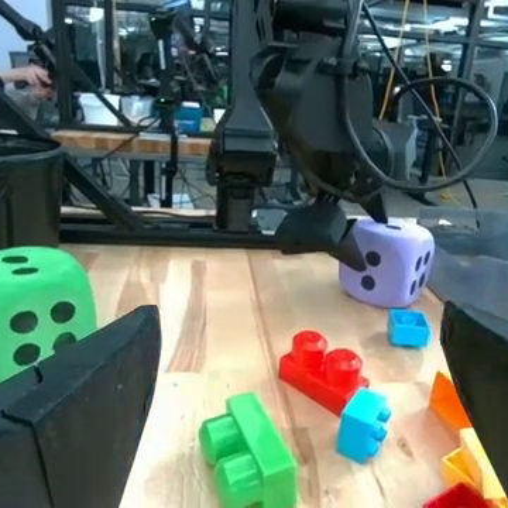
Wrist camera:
Looking at the gripper, is the purple die @ x=385, y=287 off to its left or its right? Tell me briefly.
Answer:
Going by the photo, right.
how far r the fingers from the small green brick @ x=247, y=453
Tell me briefly.
Answer:
Looks like 172 millimeters.
where's the blue brick @ x=363, y=418 from the tool tip, lateral vertical and depth
Tell me briefly.
Answer:
48 millimeters right, 140 millimeters down and 130 millimeters forward, gripper frame.
Along the approach direction, how far must the gripper still advance to reach the purple die @ x=385, y=287? Tell me briefly.
Answer:
Around 344 millimeters to go.
